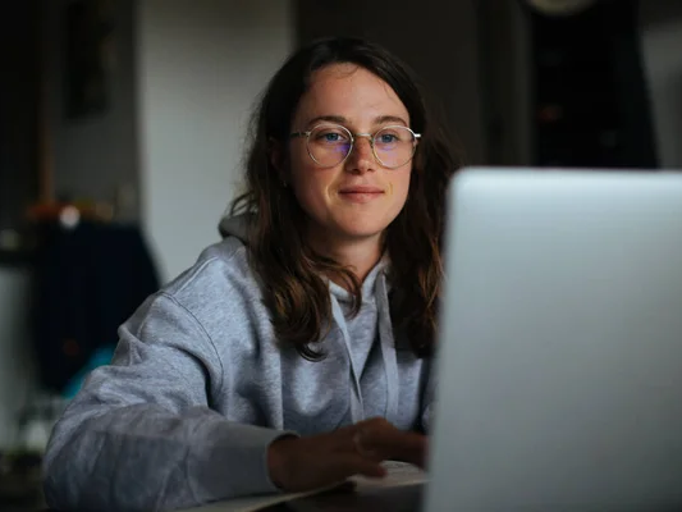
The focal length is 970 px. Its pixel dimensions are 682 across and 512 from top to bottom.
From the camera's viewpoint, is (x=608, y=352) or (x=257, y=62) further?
(x=257, y=62)

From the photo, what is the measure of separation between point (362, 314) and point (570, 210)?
774mm

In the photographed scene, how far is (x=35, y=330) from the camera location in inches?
151

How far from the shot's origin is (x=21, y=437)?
3.98m

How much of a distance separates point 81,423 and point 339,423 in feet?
1.32

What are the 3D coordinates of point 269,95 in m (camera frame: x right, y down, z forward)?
(-0.11, -0.24, 1.47)

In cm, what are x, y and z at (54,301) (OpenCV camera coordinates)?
(-109, 17, 369)

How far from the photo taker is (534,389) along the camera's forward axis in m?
0.62

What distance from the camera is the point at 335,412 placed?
131cm

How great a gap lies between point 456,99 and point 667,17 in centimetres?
81

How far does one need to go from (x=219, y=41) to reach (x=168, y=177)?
2.06 ft

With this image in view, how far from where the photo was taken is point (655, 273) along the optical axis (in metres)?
0.65

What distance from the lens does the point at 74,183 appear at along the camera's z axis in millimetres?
4321

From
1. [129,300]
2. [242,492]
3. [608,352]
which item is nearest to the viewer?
[608,352]

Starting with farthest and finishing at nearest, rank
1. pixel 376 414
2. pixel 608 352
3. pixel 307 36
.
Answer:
pixel 307 36 → pixel 376 414 → pixel 608 352

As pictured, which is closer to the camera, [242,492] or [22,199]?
[242,492]

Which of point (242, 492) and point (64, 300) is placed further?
point (64, 300)

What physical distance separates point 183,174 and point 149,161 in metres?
0.18

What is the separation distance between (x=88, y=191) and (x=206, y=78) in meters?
0.74

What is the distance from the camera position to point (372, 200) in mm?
1317

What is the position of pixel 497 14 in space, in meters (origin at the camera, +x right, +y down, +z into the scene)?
(0.56, -0.86, 3.46)

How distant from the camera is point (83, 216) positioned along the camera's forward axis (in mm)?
3905

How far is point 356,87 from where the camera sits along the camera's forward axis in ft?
4.44
